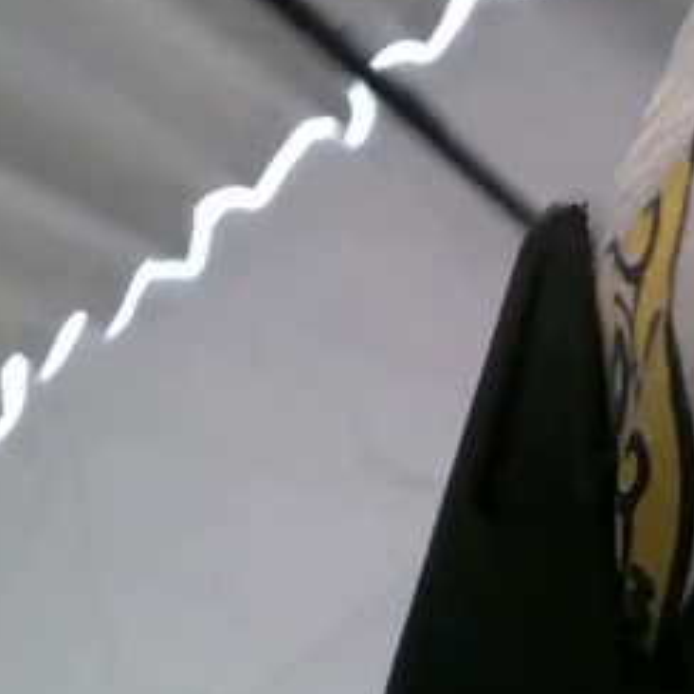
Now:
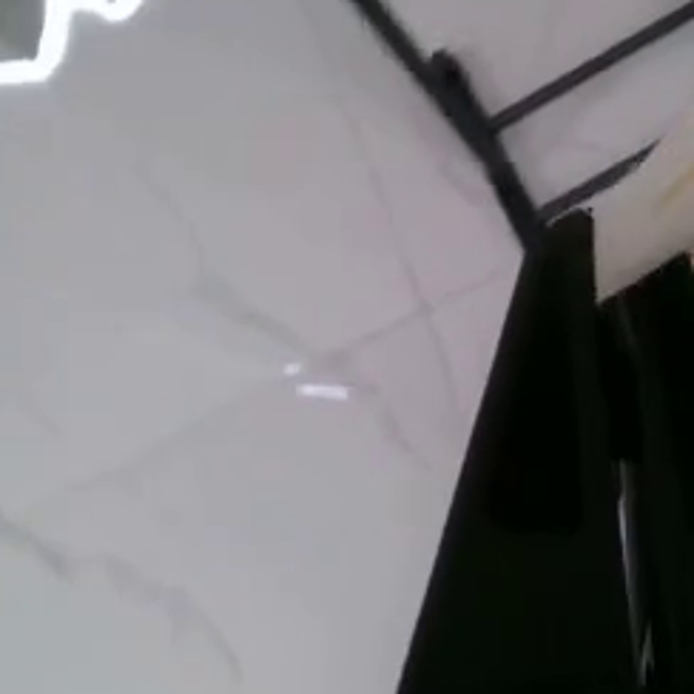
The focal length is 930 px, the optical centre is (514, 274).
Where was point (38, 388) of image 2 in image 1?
[232, 565]
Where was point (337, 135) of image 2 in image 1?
[465, 281]
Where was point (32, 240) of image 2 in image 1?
[211, 428]
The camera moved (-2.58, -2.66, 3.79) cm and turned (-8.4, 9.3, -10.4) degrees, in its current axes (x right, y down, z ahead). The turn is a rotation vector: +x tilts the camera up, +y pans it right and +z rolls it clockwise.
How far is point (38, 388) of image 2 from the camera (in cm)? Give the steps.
Same point in image 1: (232, 565)
Lens distortion: small
With the camera's turn undone = (232, 565) rotated by (8.4, -9.3, 10.4) degrees = (31, 365)
Disparity in y = 365 - 388 = -23 px
Pixels from centre = 365 - 274 = 91 px
Depth = (focal length * move down - pixels from centre * move ahead) / disparity = (930 * (-2.66) - 91 * 3.79) / (-23) = (-2473.8 - 344.89) / (-23) = -2818.69 / (-23) = 122.6 cm
